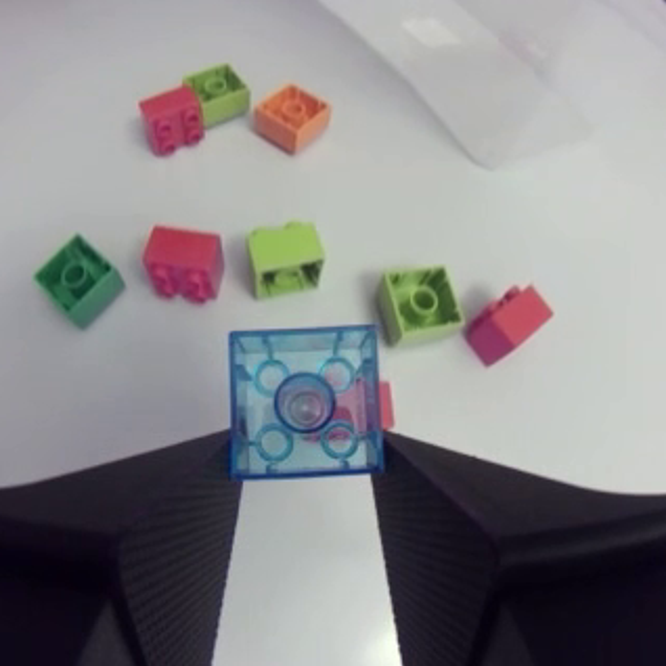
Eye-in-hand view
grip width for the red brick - 1.0 inches
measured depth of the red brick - 8.0 inches
